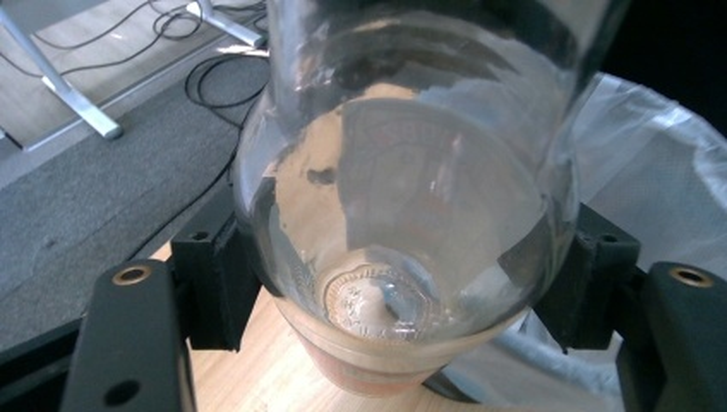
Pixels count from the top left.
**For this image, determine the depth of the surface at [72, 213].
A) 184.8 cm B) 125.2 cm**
B

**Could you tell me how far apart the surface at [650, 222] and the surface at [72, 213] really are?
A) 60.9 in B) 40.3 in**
A

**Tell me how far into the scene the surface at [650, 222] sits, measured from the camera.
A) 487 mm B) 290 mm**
B

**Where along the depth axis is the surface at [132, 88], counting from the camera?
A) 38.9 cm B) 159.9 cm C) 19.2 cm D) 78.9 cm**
B

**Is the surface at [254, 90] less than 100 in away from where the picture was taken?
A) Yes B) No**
A

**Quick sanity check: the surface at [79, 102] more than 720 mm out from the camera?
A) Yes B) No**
A

